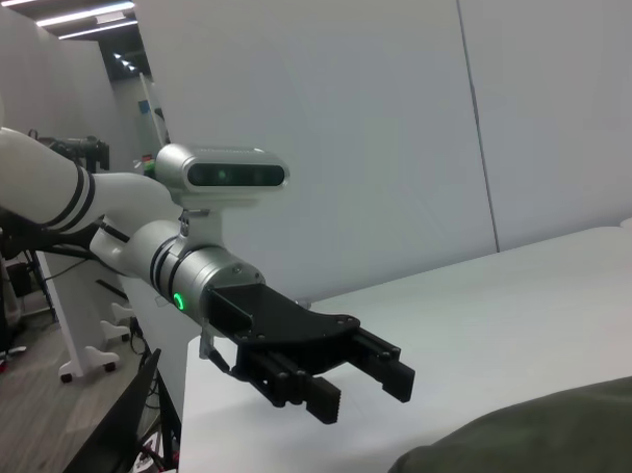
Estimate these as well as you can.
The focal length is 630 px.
What's the camera's distance to the spot at (526, 212)?
=> Looks like 90 centimeters.
Compute the depth of the spot at (463, 439) in camera coordinates.
=> It's 40 centimeters away.
How far from the camera would you say the spot at (73, 87) is?
=> Roughly 274 centimeters from the viewpoint.
What's the z-distance of the spot at (297, 227) from the camera?
=> Around 85 centimeters.
Okay, the spot at (605, 326) versus the spot at (364, 355): which one's closer to the camera?
=> Looks like the spot at (364, 355).
What is the depth value of the spot at (191, 441)?
=> 55 centimeters or so.
